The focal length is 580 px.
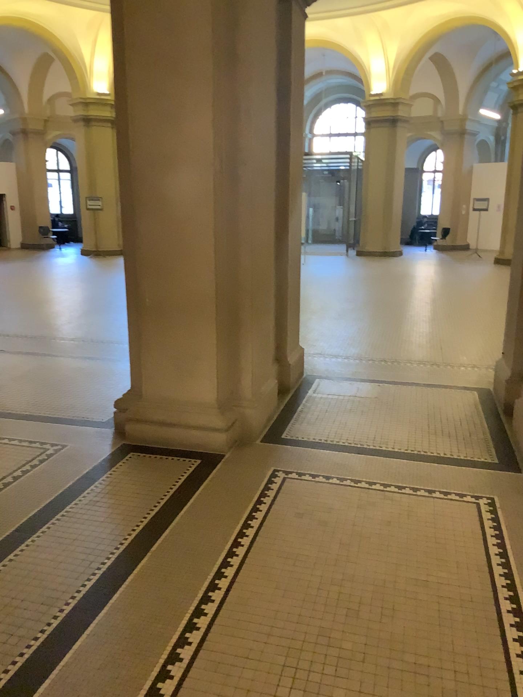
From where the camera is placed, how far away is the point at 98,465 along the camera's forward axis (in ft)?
11.4

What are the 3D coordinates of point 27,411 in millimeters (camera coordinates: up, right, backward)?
(-531, -1762, -4371)

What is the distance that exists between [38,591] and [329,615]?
1.17 m

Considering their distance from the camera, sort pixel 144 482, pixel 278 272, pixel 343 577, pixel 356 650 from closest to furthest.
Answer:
pixel 356 650 → pixel 343 577 → pixel 144 482 → pixel 278 272

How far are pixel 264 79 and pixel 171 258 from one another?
1.29 m

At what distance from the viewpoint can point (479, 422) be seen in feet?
13.7

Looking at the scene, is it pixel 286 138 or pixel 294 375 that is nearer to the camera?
pixel 286 138

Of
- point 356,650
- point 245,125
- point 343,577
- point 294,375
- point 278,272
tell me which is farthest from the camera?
point 294,375

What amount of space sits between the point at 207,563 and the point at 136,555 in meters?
0.33

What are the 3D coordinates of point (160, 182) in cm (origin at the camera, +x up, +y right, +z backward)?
(96, -60, -350)

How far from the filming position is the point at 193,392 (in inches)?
148

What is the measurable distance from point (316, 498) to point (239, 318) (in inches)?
53.0

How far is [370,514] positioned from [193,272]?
1.76m

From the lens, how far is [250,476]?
3.35 meters

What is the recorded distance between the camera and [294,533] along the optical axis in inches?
109

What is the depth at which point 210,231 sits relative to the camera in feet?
11.7

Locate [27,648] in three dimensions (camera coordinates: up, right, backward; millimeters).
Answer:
(-1075, -815, -2023)

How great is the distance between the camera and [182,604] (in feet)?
7.40

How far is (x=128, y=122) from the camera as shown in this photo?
3480 millimetres

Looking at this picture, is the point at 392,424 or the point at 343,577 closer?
the point at 343,577

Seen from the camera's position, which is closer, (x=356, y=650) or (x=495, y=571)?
(x=356, y=650)

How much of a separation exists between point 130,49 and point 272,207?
1274 millimetres

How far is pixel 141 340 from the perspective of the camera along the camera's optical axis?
3771 millimetres
